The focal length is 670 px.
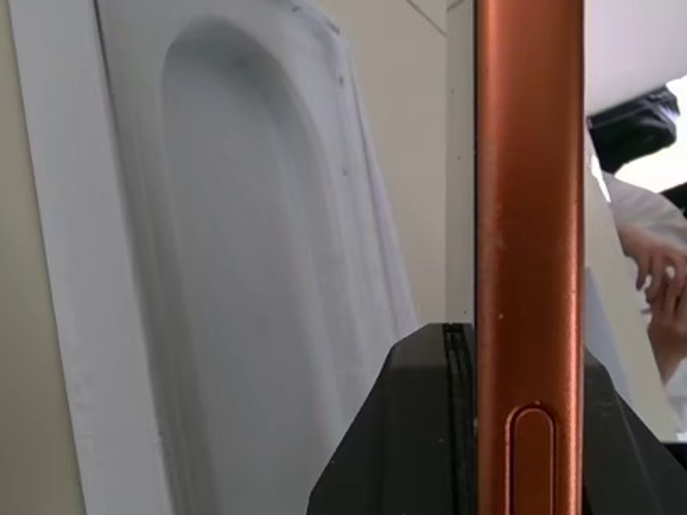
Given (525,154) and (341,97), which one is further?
(341,97)

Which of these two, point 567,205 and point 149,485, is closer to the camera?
point 567,205

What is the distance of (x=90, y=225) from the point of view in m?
0.125

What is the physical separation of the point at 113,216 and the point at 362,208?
10.6 centimetres

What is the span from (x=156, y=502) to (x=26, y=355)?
33 mm

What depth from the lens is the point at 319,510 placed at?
62 mm

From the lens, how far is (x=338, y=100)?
0.230 m

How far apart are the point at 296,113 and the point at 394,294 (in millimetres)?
64

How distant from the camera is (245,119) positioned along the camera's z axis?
0.609 feet

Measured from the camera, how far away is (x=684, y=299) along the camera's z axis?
32.47 inches

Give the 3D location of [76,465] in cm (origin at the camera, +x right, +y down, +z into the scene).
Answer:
(-4.5, 3.5, 11.6)

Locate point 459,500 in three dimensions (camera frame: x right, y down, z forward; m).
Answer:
(0.011, 0.023, 0.061)

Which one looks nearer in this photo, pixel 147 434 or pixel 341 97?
pixel 147 434

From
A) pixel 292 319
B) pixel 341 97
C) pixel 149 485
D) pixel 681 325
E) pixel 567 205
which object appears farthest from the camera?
pixel 681 325

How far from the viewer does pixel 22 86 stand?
0.133 metres

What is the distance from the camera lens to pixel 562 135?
0.059 m

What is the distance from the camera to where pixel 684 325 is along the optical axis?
0.827 meters

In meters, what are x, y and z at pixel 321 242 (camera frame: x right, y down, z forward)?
(-0.006, -0.004, 0.201)

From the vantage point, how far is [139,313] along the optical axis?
12.1cm

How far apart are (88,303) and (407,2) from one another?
0.861 feet

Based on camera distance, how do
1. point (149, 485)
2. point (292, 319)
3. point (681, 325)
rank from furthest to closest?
point (681, 325), point (292, 319), point (149, 485)

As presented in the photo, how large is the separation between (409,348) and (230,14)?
142 millimetres
